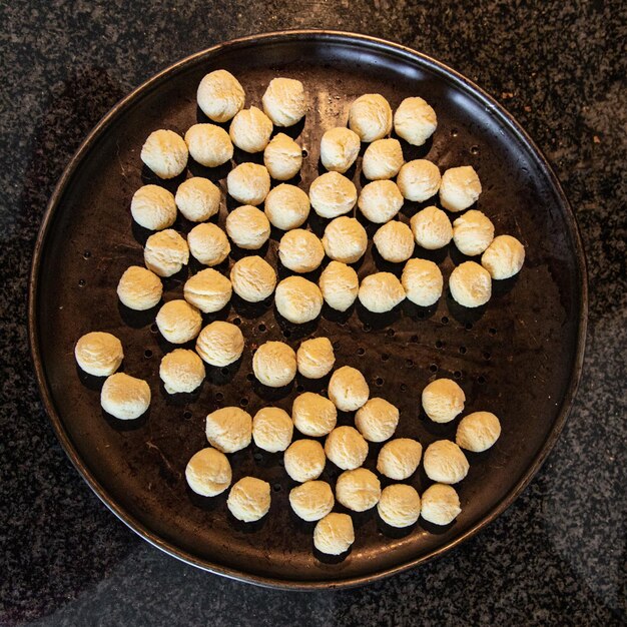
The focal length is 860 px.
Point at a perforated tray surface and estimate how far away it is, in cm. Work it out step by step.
Location: (383, 348)
Opposite edges: (38, 376), (579, 259)
Apparent size = sqrt((579 - 38)^2 + (376 - 259)^2) = 554 px
True size: about 31.6 cm
Distance = focal length * true size / apparent size = 860 * 31.6 / 554 = 49.1 cm
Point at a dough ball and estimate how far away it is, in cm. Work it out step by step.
Location: (220, 95)
Opposite edges: (217, 70), (223, 121)
Apparent size = sqrt((223 - 217)^2 + (121 - 70)^2) = 51 px
True size: about 2.9 cm
Distance = focal length * true size / apparent size = 860 * 2.9 / 51 = 48.9 cm
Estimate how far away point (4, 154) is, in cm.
50.5
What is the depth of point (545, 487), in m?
0.519
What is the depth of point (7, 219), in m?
0.504
